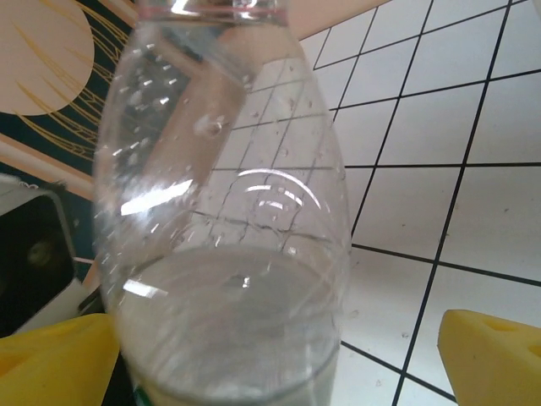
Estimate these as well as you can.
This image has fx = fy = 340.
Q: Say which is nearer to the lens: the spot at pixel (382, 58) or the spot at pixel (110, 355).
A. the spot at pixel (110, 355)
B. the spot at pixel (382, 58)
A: A. the spot at pixel (110, 355)
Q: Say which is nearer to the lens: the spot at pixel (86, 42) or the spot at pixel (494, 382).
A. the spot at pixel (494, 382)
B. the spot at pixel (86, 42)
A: A. the spot at pixel (494, 382)
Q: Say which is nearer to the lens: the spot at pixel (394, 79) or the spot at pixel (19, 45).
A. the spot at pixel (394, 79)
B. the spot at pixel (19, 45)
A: A. the spot at pixel (394, 79)
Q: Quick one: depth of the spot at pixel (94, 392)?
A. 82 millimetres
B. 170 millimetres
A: A. 82 millimetres
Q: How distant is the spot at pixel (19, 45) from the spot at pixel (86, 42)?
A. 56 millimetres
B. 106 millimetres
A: B. 106 millimetres
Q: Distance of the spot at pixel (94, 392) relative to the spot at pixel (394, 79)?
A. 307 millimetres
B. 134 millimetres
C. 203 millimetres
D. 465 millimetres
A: D. 465 millimetres
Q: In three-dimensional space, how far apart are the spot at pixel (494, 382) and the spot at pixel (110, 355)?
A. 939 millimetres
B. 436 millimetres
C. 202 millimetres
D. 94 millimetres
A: D. 94 millimetres
